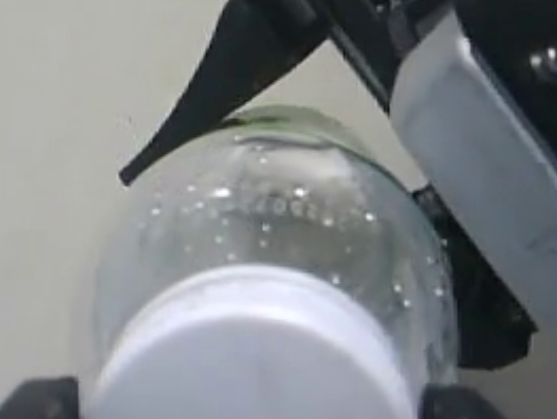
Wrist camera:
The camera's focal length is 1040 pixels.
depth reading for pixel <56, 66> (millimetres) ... 377
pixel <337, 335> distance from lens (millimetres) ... 109
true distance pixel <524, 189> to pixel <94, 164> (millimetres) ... 212
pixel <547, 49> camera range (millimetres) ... 187
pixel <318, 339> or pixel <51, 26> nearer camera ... pixel <318, 339>
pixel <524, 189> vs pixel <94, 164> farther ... pixel <94, 164>
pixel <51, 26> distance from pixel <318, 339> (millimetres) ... 296
